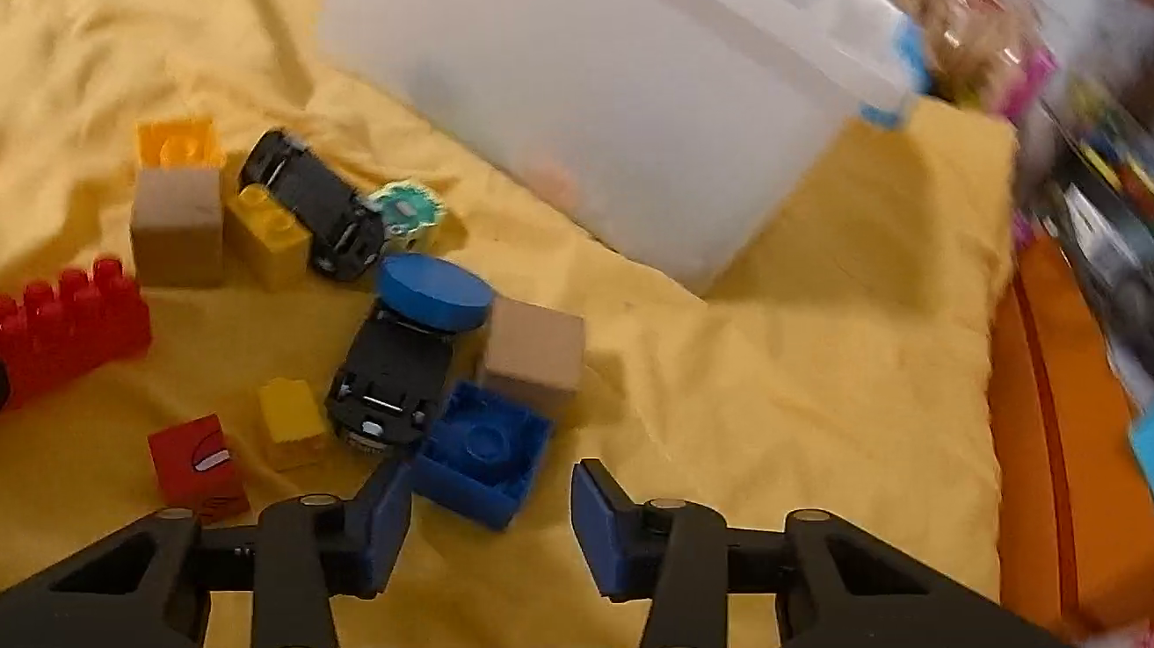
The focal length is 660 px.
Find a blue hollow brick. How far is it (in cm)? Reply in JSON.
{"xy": [484, 460], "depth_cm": 17.1}
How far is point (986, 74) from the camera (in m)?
0.404
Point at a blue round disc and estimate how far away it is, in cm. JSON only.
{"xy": [436, 292], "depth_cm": 20.0}
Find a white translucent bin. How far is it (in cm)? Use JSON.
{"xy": [590, 99], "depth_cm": 23.9}
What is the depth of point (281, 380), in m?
0.172
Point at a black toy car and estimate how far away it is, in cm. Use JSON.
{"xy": [388, 385], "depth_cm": 17.8}
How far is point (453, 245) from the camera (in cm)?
23.7
